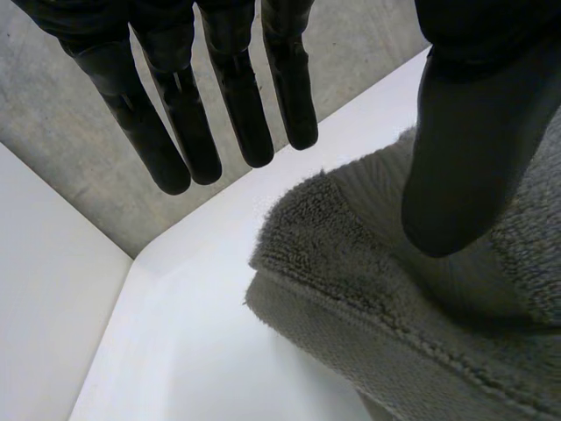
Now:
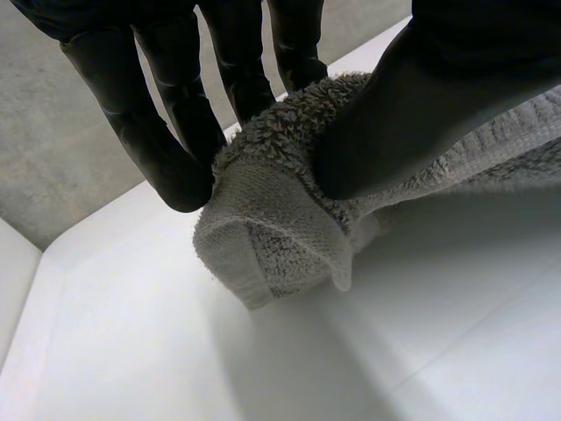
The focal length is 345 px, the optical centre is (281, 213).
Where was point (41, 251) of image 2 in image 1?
[132, 258]
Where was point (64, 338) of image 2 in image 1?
[131, 367]
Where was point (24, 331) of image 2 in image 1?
[105, 347]
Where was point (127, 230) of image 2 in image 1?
[203, 245]
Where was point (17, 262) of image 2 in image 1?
[108, 272]
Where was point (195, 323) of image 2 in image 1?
[255, 387]
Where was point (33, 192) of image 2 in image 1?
[124, 202]
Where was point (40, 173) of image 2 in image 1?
[129, 183]
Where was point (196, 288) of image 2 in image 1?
[261, 336]
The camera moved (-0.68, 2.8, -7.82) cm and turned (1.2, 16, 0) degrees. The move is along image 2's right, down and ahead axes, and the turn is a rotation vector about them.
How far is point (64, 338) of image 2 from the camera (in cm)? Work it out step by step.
In image 1: (131, 367)
Lens distortion: small
Without the rotation = (131, 367) rotated by (-1.2, -16, 0) degrees = (-6, 406)
Disparity in x = -6 - 64 = -70 px
Pixels from centre = -6 - 281 = -287 px
Depth = (focal length × move right - pixels from centre × move ahead) / disparity = (345 × (-0.68) - (-287) × (-7.82)) / (-70) = (-234.6 - 2244.34) / (-70) = -2478.94 / (-70) = 35.4 cm
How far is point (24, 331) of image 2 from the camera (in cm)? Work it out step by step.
In image 1: (105, 347)
Lens distortion: small
Without the rotation = (105, 347) rotated by (-1.2, -16, 0) degrees = (-44, 386)
Disparity in x = -44 - 24 = -68 px
Pixels from centre = -44 - 281 = -325 px
Depth = (focal length × move right - pixels from centre × move ahead) / disparity = (345 × (-0.68) - (-325) × (-7.82)) / (-68) = (-234.6 - 2541.5) / (-68) = -2776.1 / (-68) = 40.8 cm
